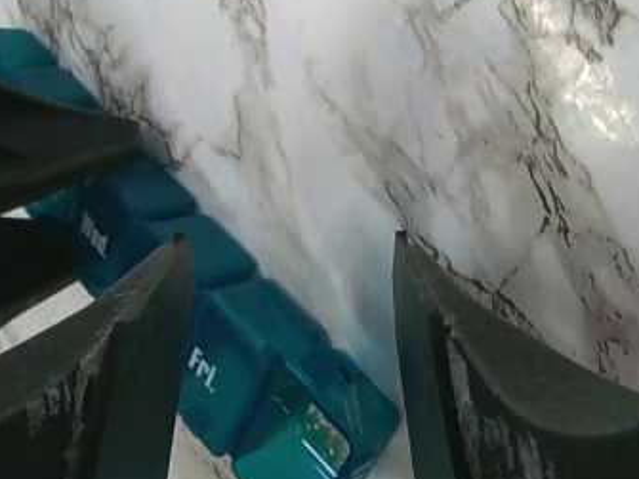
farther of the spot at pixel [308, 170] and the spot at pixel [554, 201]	The spot at pixel [308, 170]
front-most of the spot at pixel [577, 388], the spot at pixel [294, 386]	The spot at pixel [577, 388]
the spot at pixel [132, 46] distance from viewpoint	0.23m
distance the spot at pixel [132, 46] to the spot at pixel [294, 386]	0.12m
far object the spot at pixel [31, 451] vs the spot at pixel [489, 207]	The spot at pixel [489, 207]
